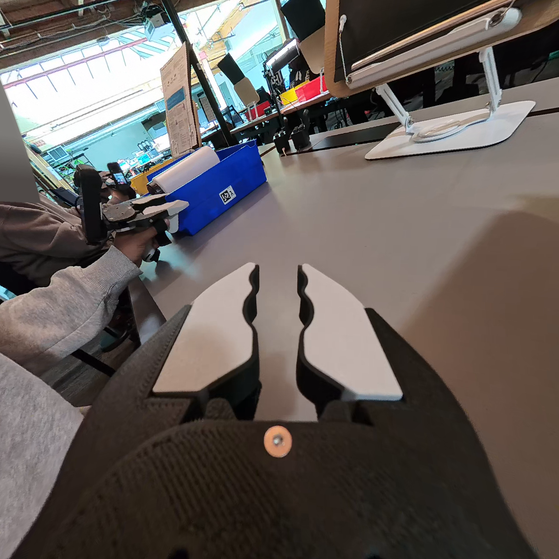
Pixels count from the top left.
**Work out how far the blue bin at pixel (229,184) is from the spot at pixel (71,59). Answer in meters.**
7.015 meters.

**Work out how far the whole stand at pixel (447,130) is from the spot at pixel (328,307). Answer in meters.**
0.496 meters.

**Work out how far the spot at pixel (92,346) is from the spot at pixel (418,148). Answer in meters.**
2.365 meters.

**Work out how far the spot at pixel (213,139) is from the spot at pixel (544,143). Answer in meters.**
4.480 meters.

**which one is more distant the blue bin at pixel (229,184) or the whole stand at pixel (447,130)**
The blue bin.

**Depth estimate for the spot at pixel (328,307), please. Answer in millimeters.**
96 millimeters.

